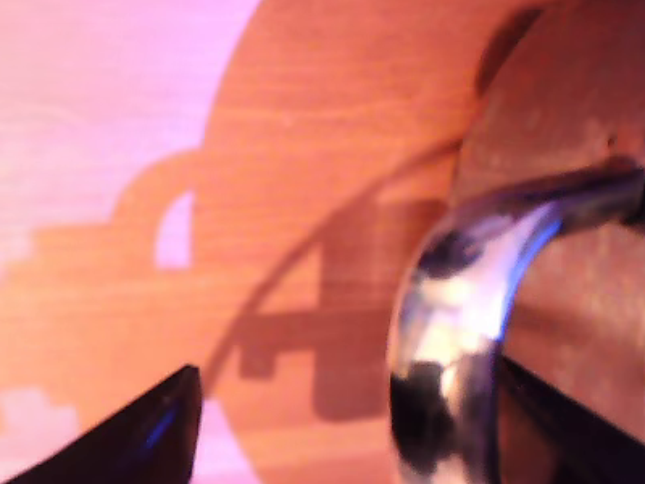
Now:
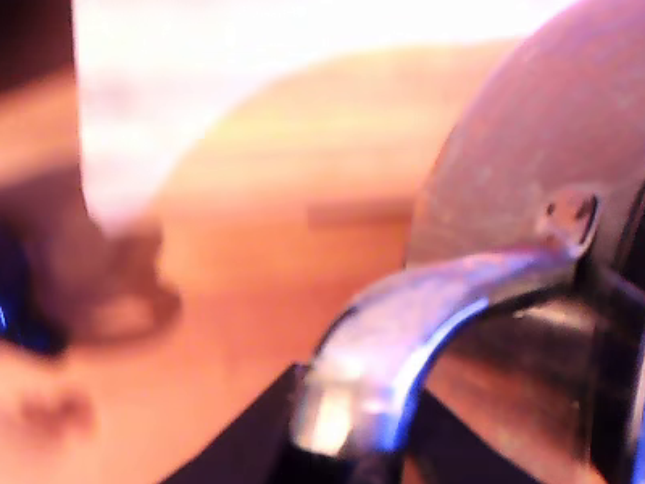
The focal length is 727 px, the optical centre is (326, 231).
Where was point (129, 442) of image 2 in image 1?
[72, 40]
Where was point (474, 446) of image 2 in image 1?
on the gripper
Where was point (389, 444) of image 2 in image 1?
moved
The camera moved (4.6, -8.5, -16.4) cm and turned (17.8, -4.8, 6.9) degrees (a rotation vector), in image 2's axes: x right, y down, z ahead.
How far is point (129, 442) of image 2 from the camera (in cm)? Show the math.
Match in image 1: (72, 40)
Lens distortion: small
With the camera's turn undone = (72, 40) rotated by (-17.8, 4.8, -6.9) degrees = (138, 298)
Shift in y = 298 − 442 = -144 px
Pixels from centre = 298 − 231 = 67 px
Depth = (focal length × move down − pixels from centre × move ahead) ÷ shift = (727 × (-8.5) − 67 × (-16.4)) ÷ (-144) = (-6179.5 − (-1098.8)) ÷ (-144) = -5080.7 ÷ (-144) = 35.3 cm
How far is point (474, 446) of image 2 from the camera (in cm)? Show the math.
Match in image 1: it moves with the camera, so can't triangulate
Depth ≈ 9.7 cm
